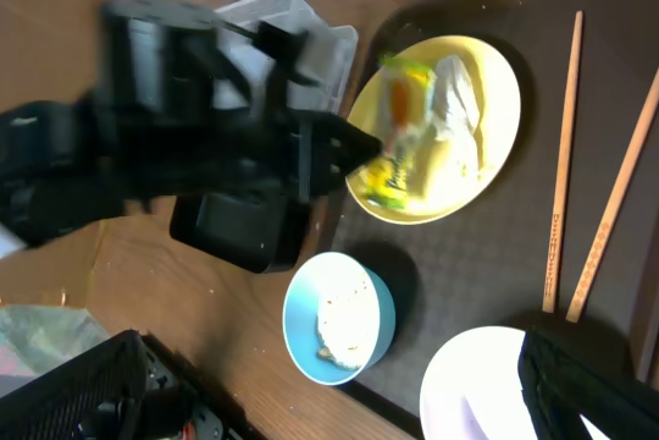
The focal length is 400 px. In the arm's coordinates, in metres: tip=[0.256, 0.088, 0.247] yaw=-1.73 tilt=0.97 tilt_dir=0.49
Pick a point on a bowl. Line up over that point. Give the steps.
Bowl: at (332, 269)
Spot straight below the gripper: (566, 346)
Gap right in the image ≈ -0.193 m
Gap up in the image ≈ 0.071 m
Image right, in the arm's axes = (cos(yaw), sin(yaw)) = (cos(-1.73), sin(-1.73)) = (-0.159, -0.987)
Image up, in the arm's axes = (-sin(yaw), cos(yaw)) = (0.987, -0.159)
Move = gap right · image right + gap up · image up = -0.193 · (-0.159, -0.987) + 0.071 · (0.987, -0.159) = (0.101, 0.179) m
New position = tip + move = (0.256, 0.088) + (0.101, 0.179) = (0.357, 0.267) m
Length of the move = √(0.101² + 0.179²) = 0.206 m
Lined up already (within 0.02 m)? 0.206 ≥ 0.02, so no
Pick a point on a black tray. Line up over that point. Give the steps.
Black tray: at (459, 264)
Spot straight below the gripper: (566, 346)
Gap right in the image ≈ -0.071 m
Gap up in the image ≈ 0.067 m
Image right, in the arm's axes = (cos(yaw), sin(yaw)) = (cos(-1.73), sin(-1.73)) = (-0.159, -0.987)
Image up, in the arm's axes = (-sin(yaw), cos(yaw)) = (0.987, -0.159)
Move = gap right · image right + gap up · image up = -0.071 · (-0.159, -0.987) + 0.067 · (0.987, -0.159) = (0.077, 0.059) m
New position = tip + move = (0.256, 0.088) + (0.077, 0.059) = (0.333, 0.147) m
Length of the move = √(0.077² + 0.059²) = 0.097 m
Lined up already (within 0.02 m)? 0.097 ≥ 0.02, so no
